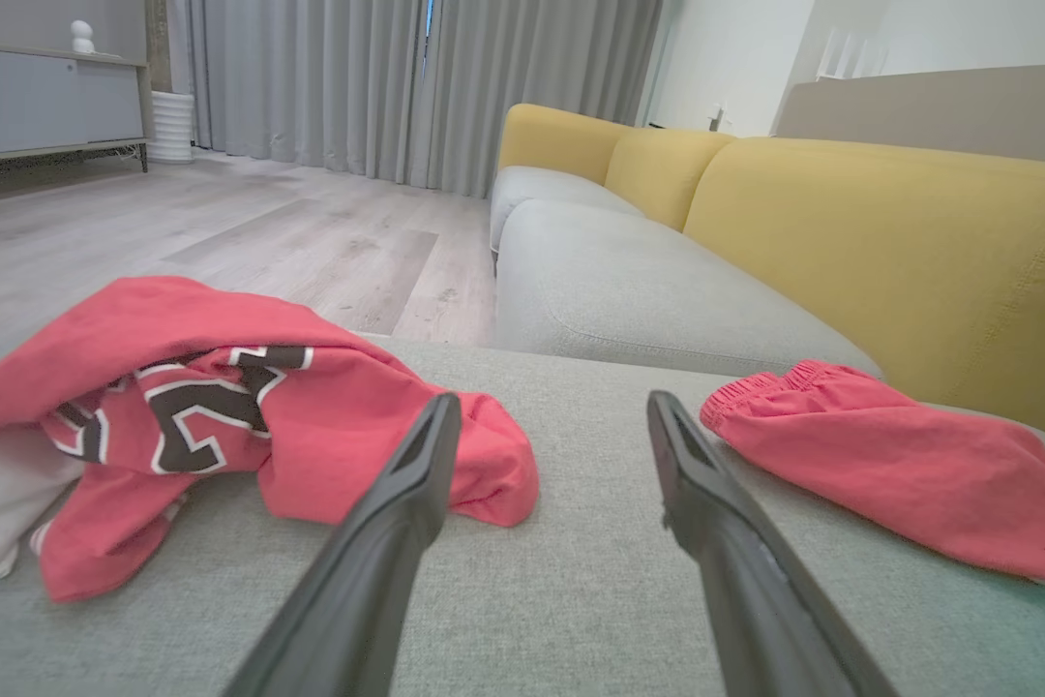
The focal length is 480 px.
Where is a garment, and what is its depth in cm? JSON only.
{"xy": [948, 475], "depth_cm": 26.1}
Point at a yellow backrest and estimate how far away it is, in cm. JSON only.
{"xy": [978, 262], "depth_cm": 65.9}
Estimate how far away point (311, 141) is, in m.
3.149
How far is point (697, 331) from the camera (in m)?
0.659
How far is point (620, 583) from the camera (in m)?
0.210
